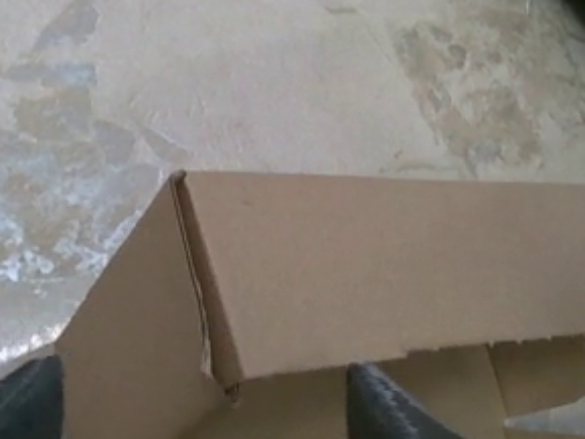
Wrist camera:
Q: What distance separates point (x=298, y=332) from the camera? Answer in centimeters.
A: ~15.9cm
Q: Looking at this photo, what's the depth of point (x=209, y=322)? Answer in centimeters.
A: ~15.5cm
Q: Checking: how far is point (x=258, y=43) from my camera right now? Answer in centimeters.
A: ~32.7cm
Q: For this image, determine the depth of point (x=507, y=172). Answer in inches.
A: ~15.1in
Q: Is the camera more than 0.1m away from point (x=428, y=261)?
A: Yes
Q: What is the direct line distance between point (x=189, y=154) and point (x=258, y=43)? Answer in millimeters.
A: ~68mm
